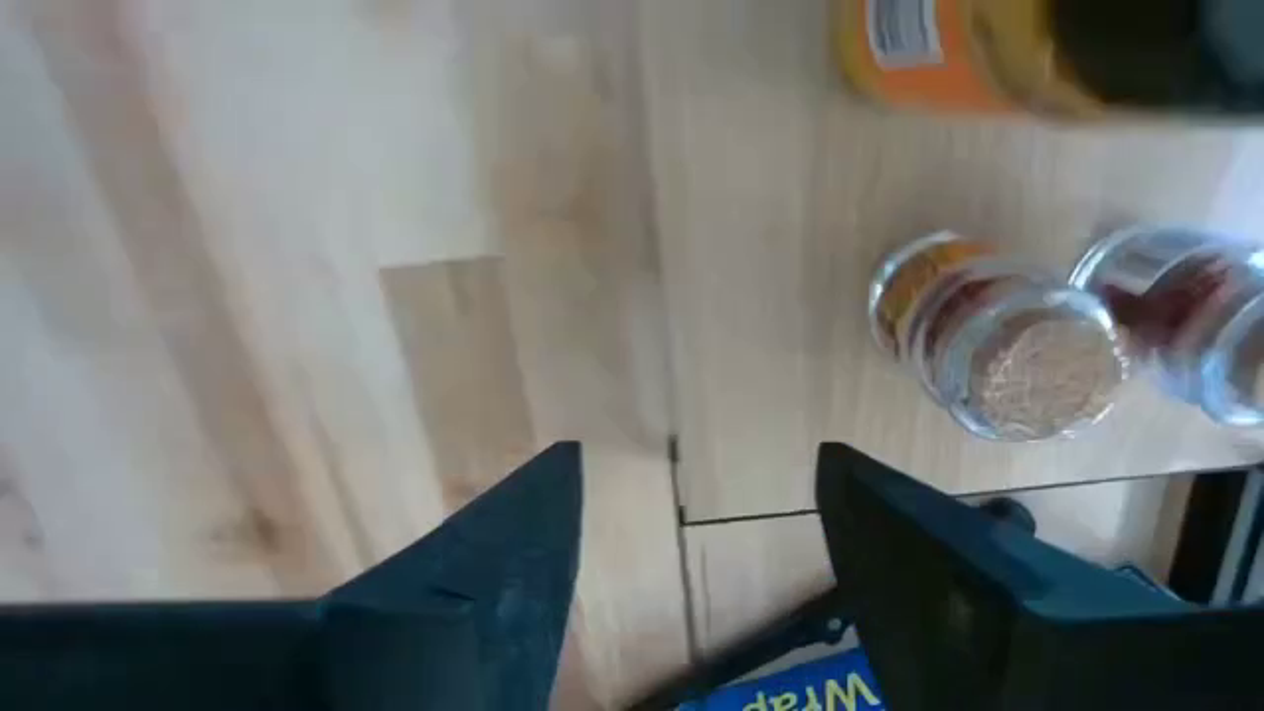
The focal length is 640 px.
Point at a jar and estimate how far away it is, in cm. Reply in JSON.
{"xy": [1008, 342], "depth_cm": 13.5}
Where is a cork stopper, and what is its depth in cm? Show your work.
Pixel: (1047, 366)
Edge pixels: (970, 376), (1124, 376)
Size in the image = 1124 - 970 = 154 px
Real size ~ 3.3 cm
Depth = focal length * real size / size in the image = 640 * 3.3 / 154 = 13.7 cm
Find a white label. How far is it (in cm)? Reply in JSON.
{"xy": [905, 36], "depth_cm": 12.0}
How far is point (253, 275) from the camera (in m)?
0.230
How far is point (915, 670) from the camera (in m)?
0.076
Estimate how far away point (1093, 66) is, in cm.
7.9
